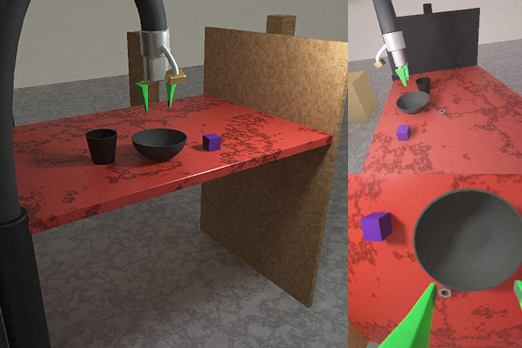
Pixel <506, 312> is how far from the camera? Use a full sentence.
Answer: The estimated depth of pixel <506, 312> from the camera is 12.9 inches.
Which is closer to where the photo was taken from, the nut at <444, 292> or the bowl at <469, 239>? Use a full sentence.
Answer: Between the nut at <444, 292> and the bowl at <469, 239>, the one that comes first in depth is the bowl.
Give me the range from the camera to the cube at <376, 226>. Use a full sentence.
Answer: The cube at <376, 226> has a depth from the camera of 8.9 inches.
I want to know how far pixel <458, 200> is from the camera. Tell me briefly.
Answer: The distance between the lens and pixel <458, 200> is 7.6 inches.
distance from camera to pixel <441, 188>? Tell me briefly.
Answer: Measured from the camera, pixel <441, 188> is 8.2 inches away.
